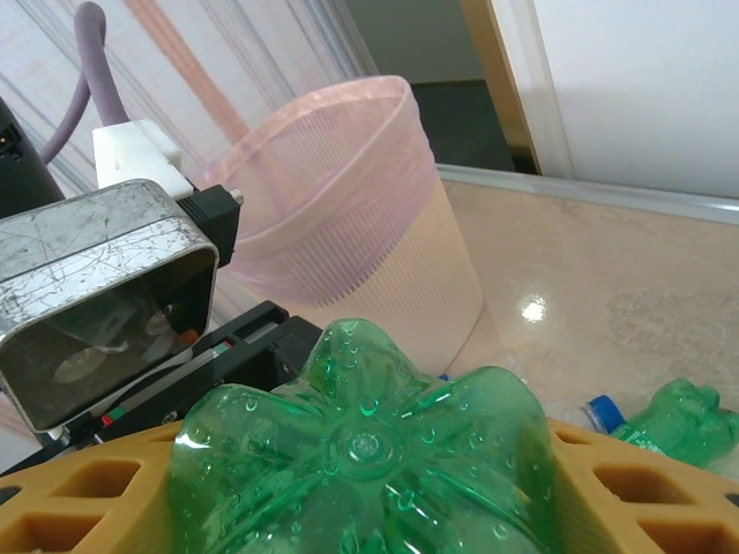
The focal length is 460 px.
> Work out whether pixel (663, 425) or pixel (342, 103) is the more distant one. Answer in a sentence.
Pixel (342, 103) is further away.
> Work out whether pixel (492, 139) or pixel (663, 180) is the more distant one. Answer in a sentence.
Pixel (492, 139) is further away.
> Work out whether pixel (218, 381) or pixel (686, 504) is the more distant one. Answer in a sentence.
Pixel (218, 381) is further away.
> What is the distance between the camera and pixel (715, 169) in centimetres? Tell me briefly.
About 58.2 cm.
